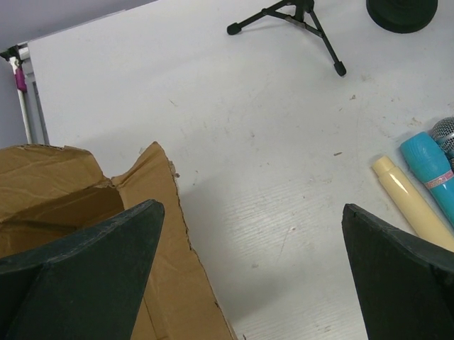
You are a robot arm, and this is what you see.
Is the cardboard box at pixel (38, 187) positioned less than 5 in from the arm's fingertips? Nope.
